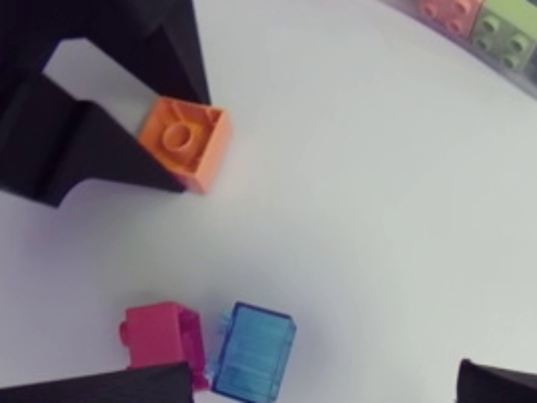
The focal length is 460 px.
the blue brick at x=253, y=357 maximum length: 3.1 cm.
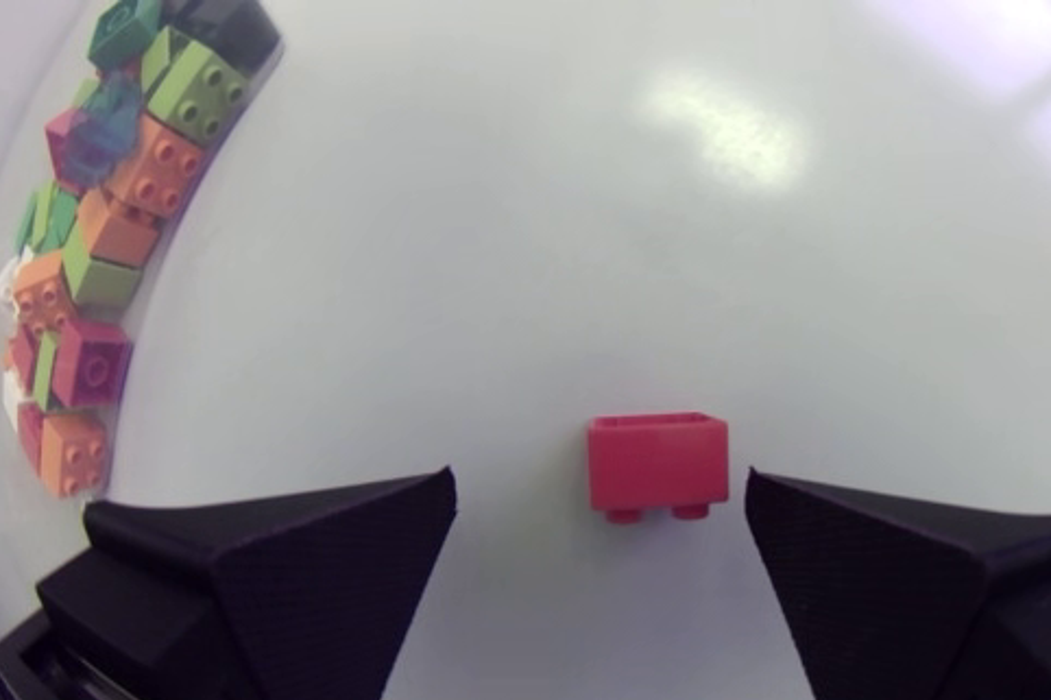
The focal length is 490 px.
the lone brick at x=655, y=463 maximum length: 3.2 cm.
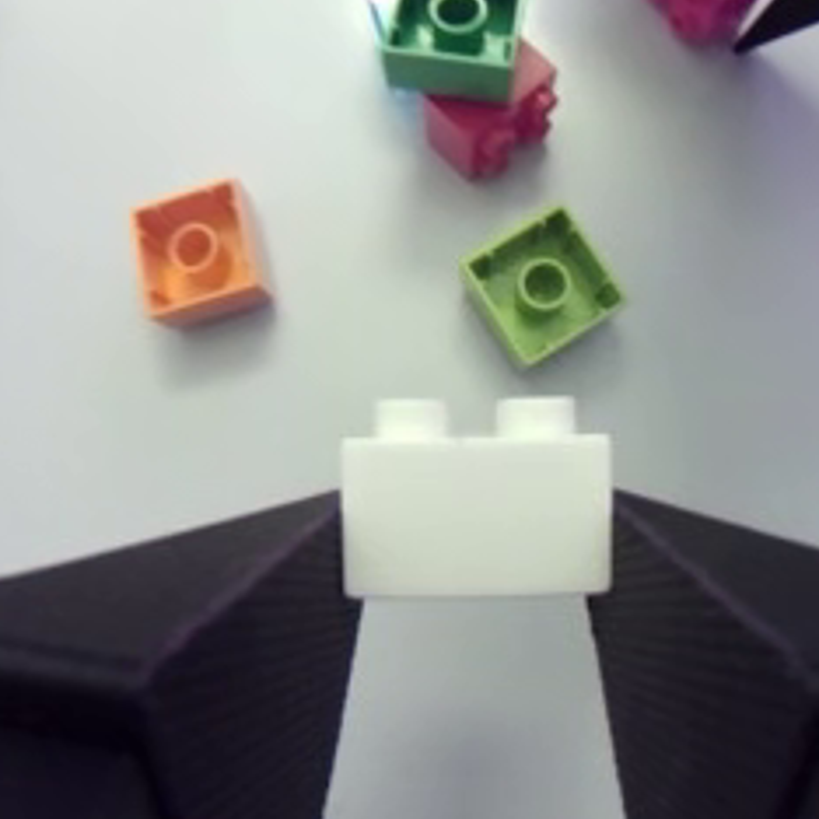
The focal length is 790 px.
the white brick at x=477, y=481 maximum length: 3.3 cm.
